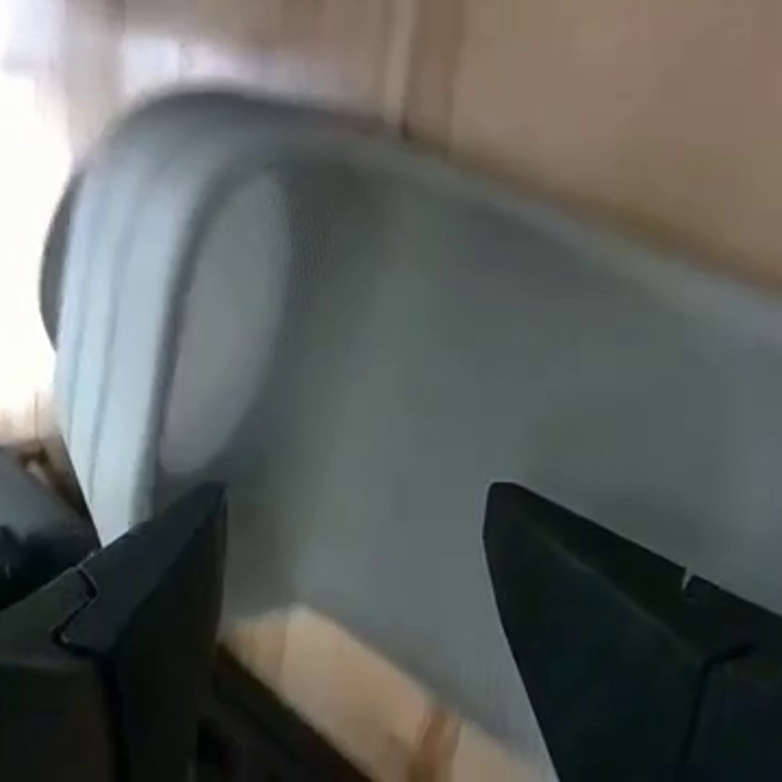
Q1. In 3D, how far are the fingertips from the light grey slide in cm?
A1. ~5.6 cm

